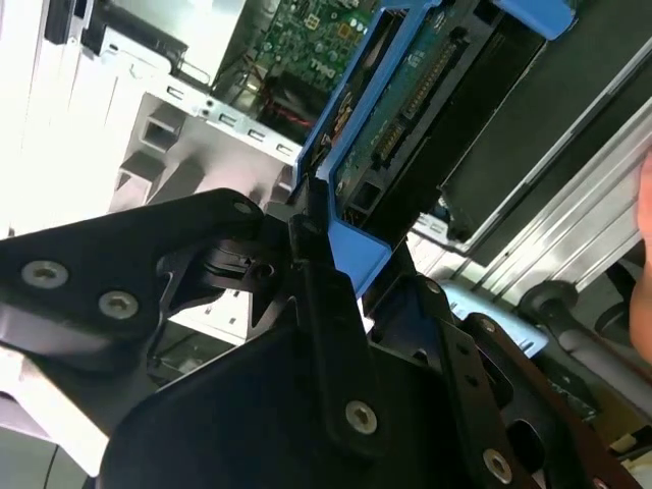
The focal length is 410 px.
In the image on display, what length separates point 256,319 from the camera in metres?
0.107

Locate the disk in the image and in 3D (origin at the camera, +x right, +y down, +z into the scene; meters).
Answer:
(408, 122), at (0.025, -0.036, 0.122)

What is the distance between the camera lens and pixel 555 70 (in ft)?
1.158

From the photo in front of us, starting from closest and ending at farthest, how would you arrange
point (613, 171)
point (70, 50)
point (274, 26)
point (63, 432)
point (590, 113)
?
point (63, 432), point (590, 113), point (274, 26), point (70, 50), point (613, 171)

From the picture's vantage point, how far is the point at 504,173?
0.337 meters

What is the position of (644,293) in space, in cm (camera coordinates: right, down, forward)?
(46.4, 7.4, 57.9)

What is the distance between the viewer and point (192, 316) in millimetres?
618

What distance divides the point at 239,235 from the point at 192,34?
21.4cm

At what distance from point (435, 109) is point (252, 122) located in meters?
0.187

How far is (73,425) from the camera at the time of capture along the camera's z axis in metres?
0.061

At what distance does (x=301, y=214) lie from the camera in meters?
0.123

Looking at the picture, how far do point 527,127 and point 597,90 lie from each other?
0.071 meters

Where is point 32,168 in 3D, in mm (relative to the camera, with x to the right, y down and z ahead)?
(-356, -90, 488)

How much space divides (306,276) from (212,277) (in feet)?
0.104

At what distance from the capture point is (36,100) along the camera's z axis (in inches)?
17.44

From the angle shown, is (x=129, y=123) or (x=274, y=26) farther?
(x=129, y=123)

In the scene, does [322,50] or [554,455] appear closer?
[554,455]

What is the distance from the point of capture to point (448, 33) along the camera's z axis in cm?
11.2
